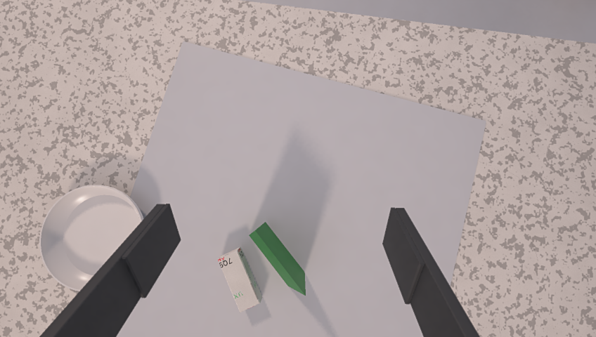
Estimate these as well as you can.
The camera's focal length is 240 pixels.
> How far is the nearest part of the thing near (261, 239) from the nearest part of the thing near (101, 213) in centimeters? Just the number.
9
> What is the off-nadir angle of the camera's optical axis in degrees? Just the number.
5
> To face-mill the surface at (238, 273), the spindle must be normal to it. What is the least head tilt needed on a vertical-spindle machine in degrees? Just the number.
0
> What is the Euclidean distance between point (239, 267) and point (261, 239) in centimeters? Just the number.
6
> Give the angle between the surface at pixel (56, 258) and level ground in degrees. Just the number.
49
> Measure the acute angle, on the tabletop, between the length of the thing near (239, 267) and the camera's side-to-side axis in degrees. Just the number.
65
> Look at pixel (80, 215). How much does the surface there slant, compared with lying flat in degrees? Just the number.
0
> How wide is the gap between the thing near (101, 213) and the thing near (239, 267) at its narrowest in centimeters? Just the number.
7
